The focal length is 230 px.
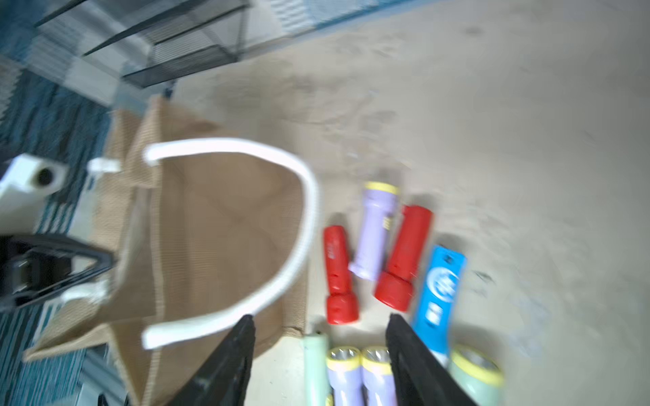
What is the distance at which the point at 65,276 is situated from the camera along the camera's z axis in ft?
0.776

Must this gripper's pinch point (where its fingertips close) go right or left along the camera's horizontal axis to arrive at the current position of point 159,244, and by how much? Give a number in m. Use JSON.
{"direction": "left", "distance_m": 0.131}

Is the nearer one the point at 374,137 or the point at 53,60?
the point at 374,137

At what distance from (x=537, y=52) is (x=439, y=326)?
0.347 meters

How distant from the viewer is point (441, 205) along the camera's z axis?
0.306 metres

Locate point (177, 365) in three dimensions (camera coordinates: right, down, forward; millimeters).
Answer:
(-109, 116, 173)

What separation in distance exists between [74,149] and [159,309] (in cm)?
62.8

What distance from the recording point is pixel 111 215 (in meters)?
0.255

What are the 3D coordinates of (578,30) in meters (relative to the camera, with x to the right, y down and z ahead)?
(0.319, -0.197, 0.281)

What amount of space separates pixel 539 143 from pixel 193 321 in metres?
0.397

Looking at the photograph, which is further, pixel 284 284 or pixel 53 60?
pixel 53 60

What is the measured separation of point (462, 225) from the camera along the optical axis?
0.291 m

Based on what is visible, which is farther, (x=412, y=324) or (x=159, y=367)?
(x=412, y=324)

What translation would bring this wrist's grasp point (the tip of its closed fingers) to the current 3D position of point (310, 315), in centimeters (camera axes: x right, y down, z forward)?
(-1.6, 11.3, 25.5)

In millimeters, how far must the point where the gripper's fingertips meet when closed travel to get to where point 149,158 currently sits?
195

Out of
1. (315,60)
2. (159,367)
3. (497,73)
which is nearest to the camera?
(159,367)

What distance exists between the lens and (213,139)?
0.625 ft

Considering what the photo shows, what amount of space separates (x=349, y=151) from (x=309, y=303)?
0.777 ft

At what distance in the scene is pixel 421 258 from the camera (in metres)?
0.304

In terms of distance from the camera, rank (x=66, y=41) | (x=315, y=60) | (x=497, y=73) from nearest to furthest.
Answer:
(x=497, y=73), (x=315, y=60), (x=66, y=41)

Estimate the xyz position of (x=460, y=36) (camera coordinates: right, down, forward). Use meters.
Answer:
(0.210, -0.231, 0.342)

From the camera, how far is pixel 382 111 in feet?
1.215

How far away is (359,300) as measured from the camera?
0.326m

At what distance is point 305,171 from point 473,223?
23.3 centimetres

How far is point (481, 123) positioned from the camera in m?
0.306

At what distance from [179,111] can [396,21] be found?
0.382m

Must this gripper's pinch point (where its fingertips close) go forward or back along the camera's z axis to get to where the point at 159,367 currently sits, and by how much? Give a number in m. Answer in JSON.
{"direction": "forward", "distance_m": 0.066}
